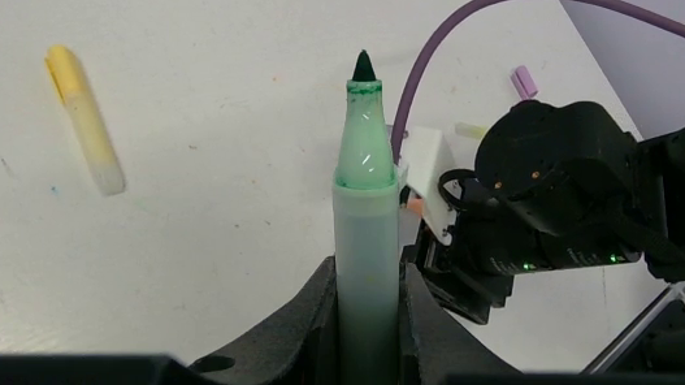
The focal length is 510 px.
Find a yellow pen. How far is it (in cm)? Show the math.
Position in the image: (64, 65)
Edges: (56, 46), (116, 193)
Size in the image = sqrt((116 - 56)^2 + (193 - 46)^2) = 159 px
Actual size: about 11.8 cm
Distance from the camera = focal length * actual size / size in the image = 510 * 11.8 / 159 = 37.8 cm
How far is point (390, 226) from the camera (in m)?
0.107
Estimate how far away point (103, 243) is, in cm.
36.3
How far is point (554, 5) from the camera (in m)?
0.758
